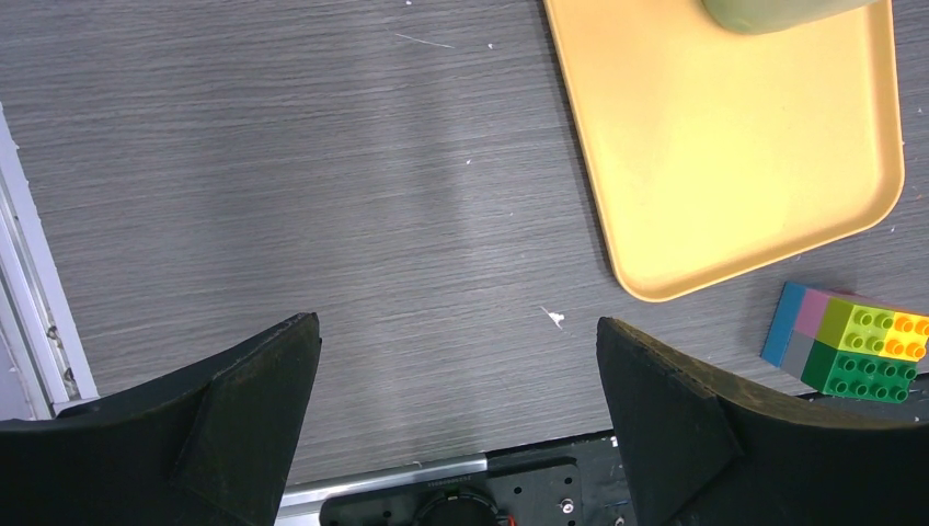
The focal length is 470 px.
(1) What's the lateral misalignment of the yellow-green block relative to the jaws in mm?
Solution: Right 259 millimeters
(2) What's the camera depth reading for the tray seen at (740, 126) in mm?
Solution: 325 millimeters
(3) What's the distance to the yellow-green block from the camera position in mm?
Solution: 305 millimeters
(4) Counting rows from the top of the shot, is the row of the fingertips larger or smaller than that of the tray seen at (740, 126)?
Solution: Larger
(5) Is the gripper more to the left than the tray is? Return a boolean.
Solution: True
